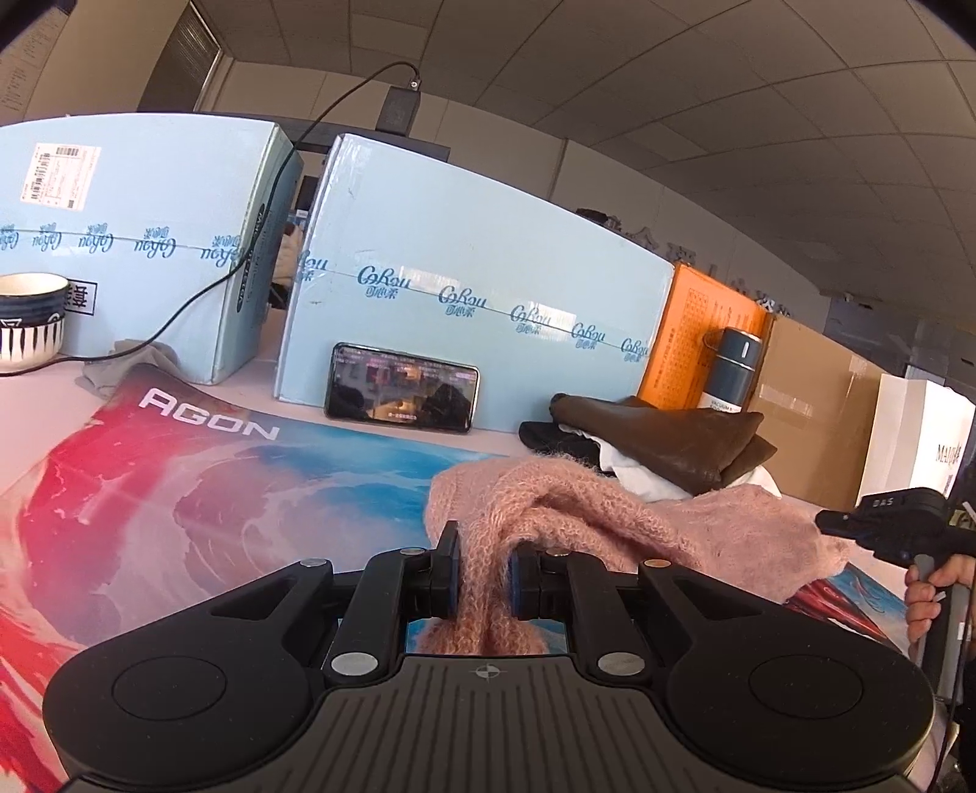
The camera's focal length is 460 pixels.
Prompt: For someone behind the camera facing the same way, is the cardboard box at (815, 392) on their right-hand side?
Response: Yes

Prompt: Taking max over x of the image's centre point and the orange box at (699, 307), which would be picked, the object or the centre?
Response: The object

